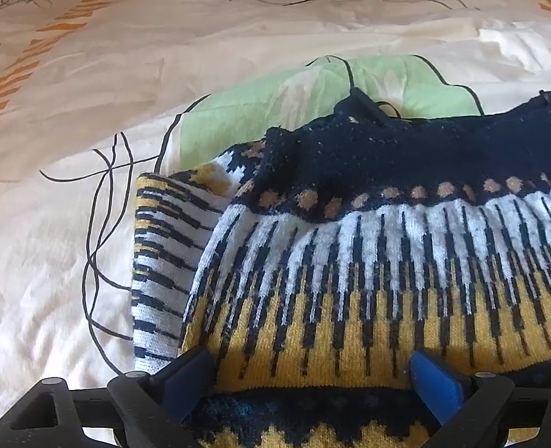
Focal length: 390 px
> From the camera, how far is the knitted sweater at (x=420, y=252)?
Approx. 16.3cm.
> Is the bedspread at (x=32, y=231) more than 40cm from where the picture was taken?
Nope.
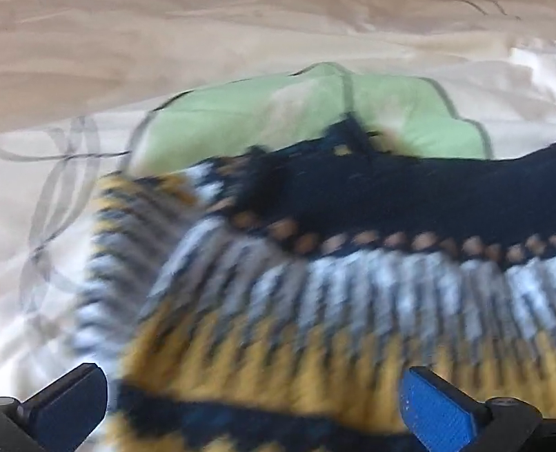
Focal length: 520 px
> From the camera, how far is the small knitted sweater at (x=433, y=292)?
Approx. 22.4cm.
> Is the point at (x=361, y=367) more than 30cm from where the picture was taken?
Nope.
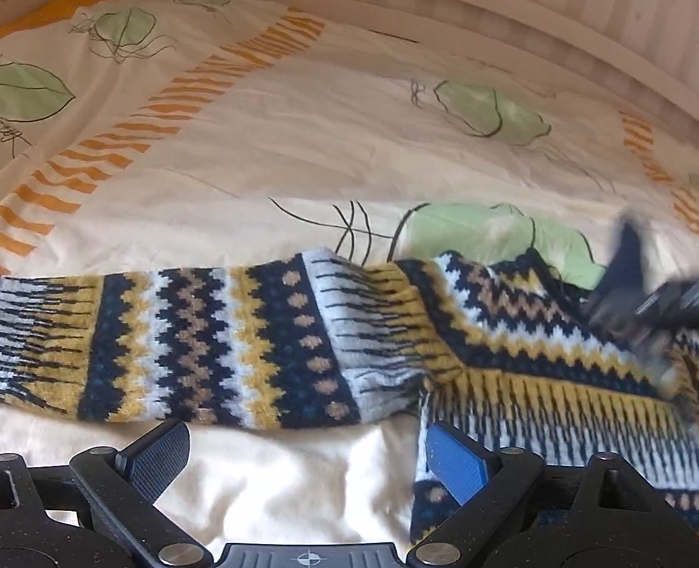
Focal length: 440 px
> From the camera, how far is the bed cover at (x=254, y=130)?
Approx. 46.0cm.
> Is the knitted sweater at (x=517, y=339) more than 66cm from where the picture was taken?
Nope.
